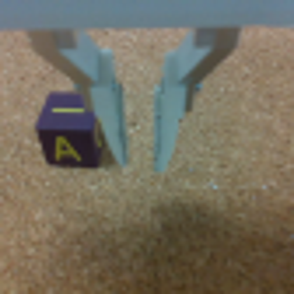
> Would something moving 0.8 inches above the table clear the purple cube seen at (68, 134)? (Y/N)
N.
